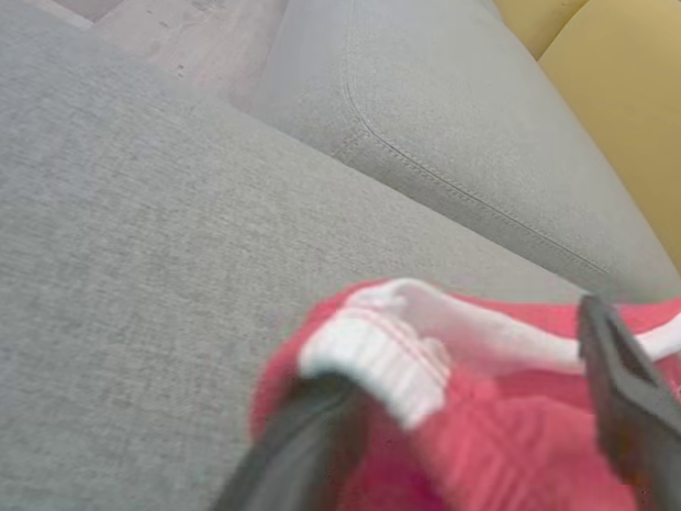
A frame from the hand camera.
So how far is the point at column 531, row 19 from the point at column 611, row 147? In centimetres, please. About 72.4 centimetres.
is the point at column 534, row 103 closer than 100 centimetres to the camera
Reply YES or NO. YES
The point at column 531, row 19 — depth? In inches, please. It's roughly 60.0 inches from the lens.
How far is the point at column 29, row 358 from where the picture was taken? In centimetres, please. Roughly 13.4 centimetres from the viewpoint.
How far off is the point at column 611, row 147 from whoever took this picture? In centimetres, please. Around 98.7 centimetres.
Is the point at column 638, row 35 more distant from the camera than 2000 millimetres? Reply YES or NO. NO
